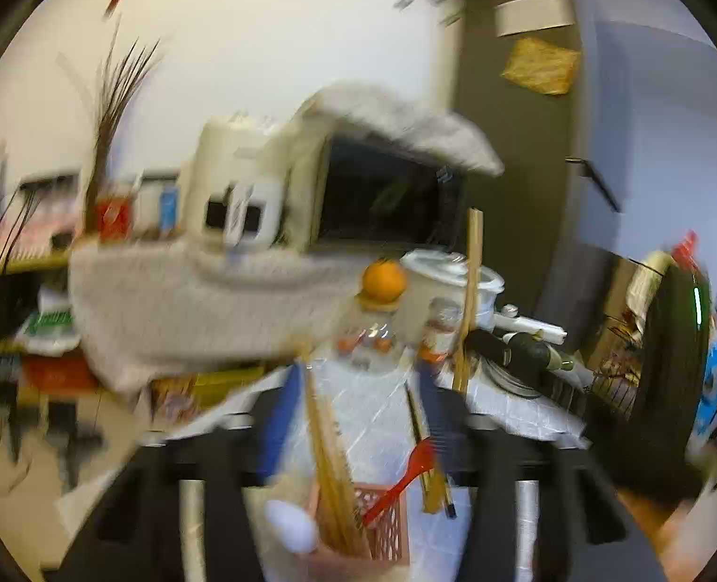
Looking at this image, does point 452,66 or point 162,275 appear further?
point 452,66

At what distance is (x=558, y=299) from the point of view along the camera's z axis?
73.8 cm

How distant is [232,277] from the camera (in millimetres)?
596

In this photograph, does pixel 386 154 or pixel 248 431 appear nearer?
pixel 248 431

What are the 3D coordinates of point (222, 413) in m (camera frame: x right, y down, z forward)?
(-0.194, 0.172, 0.355)

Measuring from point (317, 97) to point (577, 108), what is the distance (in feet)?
2.49

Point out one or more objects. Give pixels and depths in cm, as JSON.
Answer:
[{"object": "red fork", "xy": [404, 482], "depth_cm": 19.2}, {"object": "white spoon", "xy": [291, 525], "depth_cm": 13.5}]

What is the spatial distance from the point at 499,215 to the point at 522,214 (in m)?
0.09

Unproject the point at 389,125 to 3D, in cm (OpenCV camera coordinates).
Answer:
(6.9, -37.5, 57.8)

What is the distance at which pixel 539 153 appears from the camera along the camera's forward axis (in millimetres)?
705

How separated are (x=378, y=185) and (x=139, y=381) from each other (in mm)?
722

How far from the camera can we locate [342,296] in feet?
2.52

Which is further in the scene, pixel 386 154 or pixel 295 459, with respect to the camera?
pixel 386 154

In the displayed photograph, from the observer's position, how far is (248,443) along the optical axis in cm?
7.2

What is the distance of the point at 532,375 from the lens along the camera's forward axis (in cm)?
9.8

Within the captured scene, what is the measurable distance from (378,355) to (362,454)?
25.6 centimetres

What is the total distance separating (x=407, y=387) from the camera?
48.9cm

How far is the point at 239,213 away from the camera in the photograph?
52.1cm
